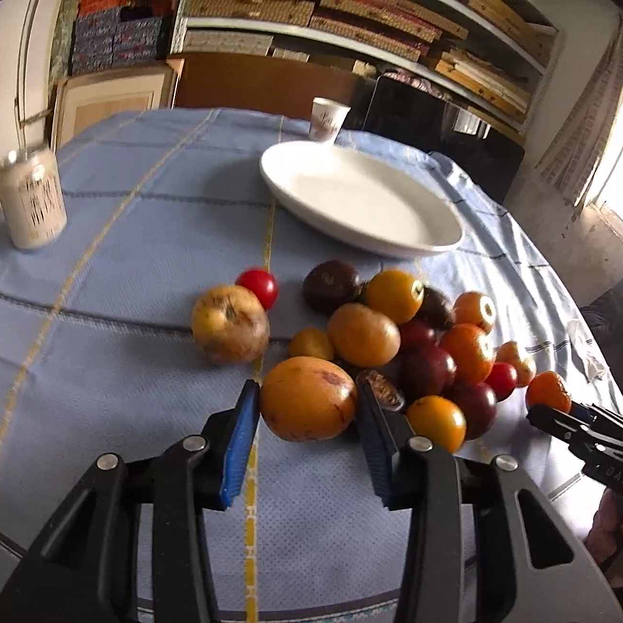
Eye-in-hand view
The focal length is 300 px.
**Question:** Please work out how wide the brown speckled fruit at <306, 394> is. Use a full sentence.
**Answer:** Edge to edge, the brown speckled fruit at <306, 394> spans 0.036 m.

